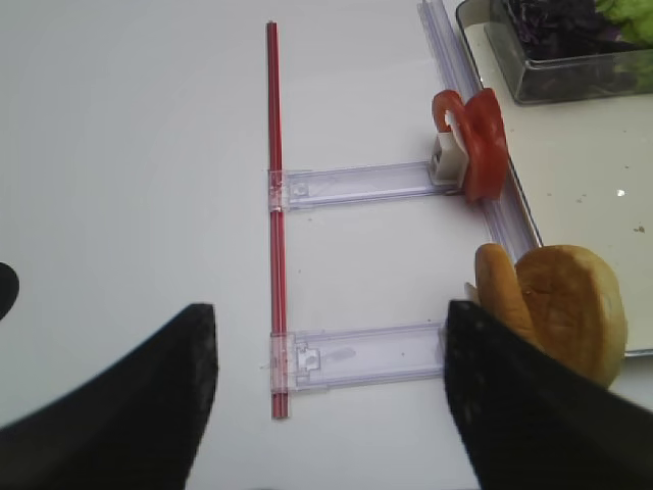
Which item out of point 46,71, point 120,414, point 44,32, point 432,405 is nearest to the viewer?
point 120,414

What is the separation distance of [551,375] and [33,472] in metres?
0.074

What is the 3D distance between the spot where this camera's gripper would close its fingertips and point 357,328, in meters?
0.227

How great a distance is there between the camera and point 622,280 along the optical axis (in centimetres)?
35.1

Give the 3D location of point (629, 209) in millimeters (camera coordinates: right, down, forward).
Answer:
(227, -9, 381)

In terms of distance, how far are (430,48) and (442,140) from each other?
0.163m

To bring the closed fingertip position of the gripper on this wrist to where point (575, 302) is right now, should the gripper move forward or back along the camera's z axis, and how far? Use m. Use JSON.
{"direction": "forward", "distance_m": 0.150}

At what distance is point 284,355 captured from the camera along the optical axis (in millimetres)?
335

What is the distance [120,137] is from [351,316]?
0.268 m

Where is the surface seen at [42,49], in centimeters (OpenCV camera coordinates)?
(-29.8, -17.9, 52.6)

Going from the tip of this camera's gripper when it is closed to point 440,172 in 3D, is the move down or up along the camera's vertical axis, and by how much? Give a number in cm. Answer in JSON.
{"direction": "up", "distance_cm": 6.6}

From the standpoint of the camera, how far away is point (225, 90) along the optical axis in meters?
0.478

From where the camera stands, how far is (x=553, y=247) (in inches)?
11.53

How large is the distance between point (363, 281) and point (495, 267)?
0.119 metres

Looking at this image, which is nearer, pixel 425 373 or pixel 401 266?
pixel 425 373

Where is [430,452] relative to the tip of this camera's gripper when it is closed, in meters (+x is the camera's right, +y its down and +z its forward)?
(0.060, 0.110, 0.179)

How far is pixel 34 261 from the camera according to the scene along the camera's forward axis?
0.386 meters

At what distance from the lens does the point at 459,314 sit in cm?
10.7

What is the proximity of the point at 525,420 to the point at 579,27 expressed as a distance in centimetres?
45.9

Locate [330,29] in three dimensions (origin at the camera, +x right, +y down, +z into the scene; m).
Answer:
(0.002, -0.199, 0.520)

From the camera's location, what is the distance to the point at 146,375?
0.274 feet

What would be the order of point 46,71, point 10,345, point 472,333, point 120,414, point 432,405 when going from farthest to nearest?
point 46,71
point 10,345
point 432,405
point 472,333
point 120,414

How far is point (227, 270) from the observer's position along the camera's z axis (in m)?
0.373

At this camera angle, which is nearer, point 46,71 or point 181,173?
point 181,173

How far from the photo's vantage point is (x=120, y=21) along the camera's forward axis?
0.545 meters

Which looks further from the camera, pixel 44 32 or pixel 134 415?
pixel 44 32

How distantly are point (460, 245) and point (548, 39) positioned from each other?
213mm
